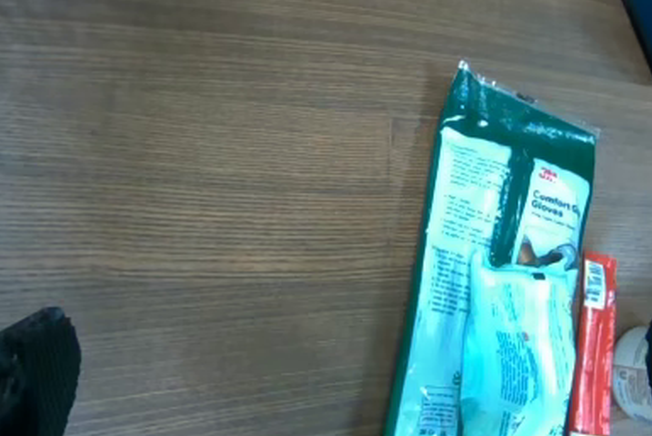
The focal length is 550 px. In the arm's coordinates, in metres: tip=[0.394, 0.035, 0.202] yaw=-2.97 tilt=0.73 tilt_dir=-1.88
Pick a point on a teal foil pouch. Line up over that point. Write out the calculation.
Teal foil pouch: at (515, 156)
Spot straight below the gripper: (205, 274)
Gap right in the image ≈ 0.197 m
Gap up in the image ≈ 0.076 m
Image right, in the arm's axes = (cos(yaw), sin(yaw)) = (cos(-2.97), sin(-2.97)) = (-0.985, -0.171)
Image up, in the arm's axes = (-sin(yaw), cos(yaw)) = (0.171, -0.985)
Move = gap right × image right + gap up × image up = 0.197 × (-0.985, -0.171) + 0.076 × (0.171, -0.985) = (-0.181, -0.109) m
Goal = tip + move = (0.394, 0.035) + (-0.181, -0.109) = (0.213, -0.074) m
Distance to move = √((-0.181)² + (-0.109)²) = 0.211 m
Lined up already (within 0.02 m)? 0.211 ≥ 0.02, so no
